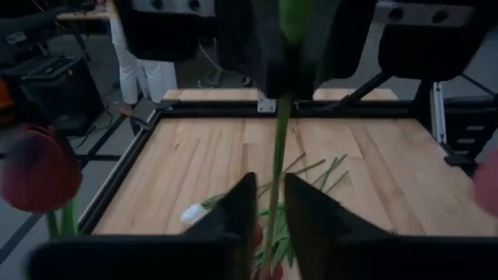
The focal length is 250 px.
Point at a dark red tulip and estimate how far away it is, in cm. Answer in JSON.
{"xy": [40, 171], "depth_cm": 12.1}
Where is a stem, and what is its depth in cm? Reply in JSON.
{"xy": [285, 99], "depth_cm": 8.2}
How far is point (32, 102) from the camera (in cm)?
195.8
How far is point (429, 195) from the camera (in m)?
0.48
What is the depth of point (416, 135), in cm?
63.2
